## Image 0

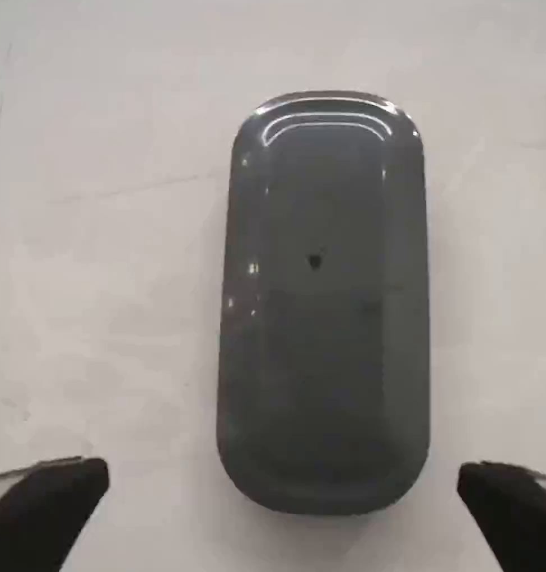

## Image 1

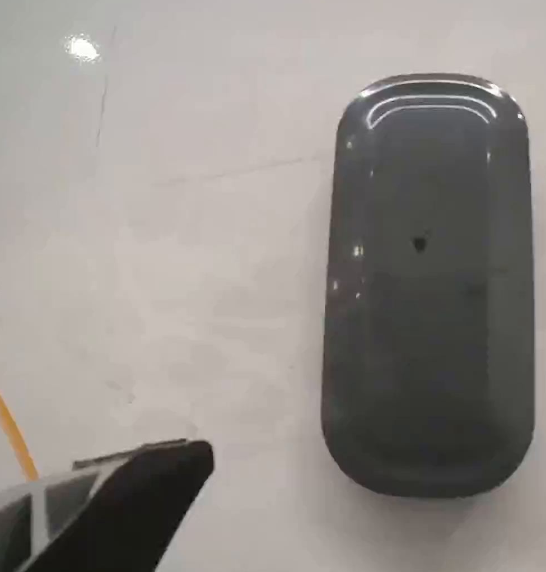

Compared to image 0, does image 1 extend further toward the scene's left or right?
left
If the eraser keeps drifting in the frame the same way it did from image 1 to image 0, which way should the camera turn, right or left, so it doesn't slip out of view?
left
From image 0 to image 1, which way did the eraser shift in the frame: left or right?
right
